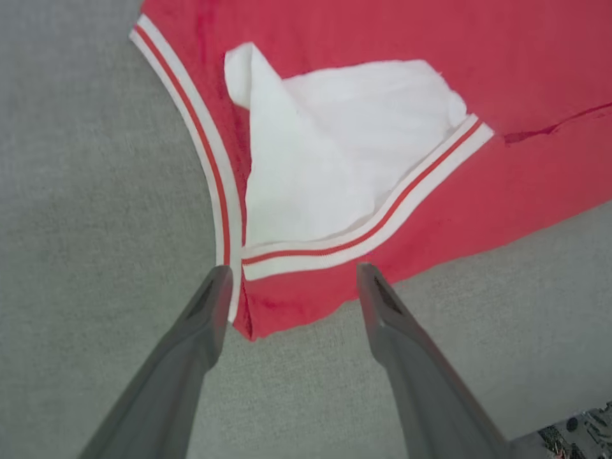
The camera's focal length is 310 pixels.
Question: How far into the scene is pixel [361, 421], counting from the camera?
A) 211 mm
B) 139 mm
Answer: A

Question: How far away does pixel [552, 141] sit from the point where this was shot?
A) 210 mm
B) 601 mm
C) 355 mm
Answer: A

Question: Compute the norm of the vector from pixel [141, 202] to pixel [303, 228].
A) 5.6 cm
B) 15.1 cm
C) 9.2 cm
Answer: C

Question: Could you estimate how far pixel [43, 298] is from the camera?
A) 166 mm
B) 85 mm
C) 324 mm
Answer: A

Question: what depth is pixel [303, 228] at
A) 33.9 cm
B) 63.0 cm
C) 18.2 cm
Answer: C

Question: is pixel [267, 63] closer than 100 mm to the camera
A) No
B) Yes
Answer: A

